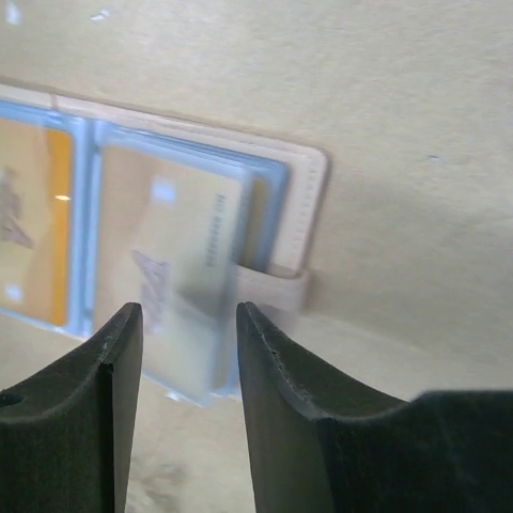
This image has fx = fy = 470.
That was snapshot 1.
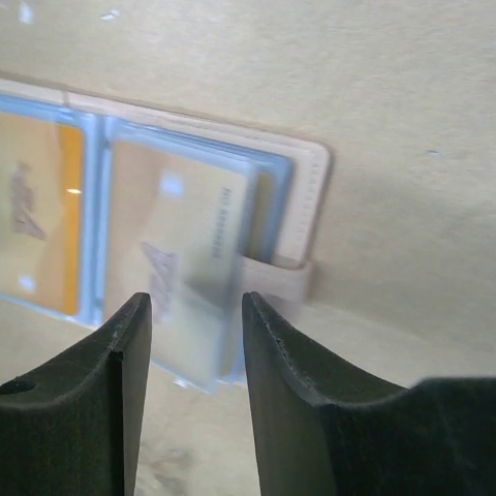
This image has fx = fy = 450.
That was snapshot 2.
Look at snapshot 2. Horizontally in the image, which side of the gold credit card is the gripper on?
right

